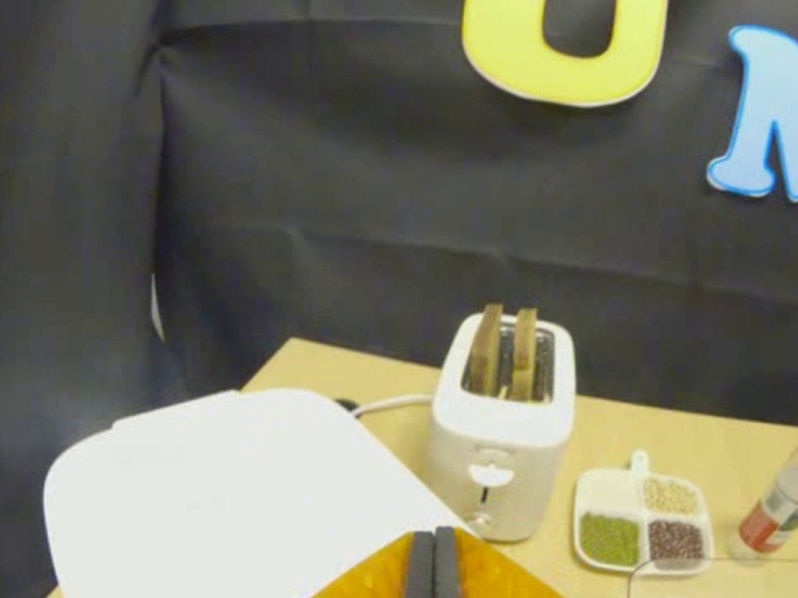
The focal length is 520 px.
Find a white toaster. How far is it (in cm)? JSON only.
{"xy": [498, 403], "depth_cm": 49.6}
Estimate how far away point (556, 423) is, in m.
0.48
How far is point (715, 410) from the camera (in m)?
0.88
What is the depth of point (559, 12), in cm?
65.5
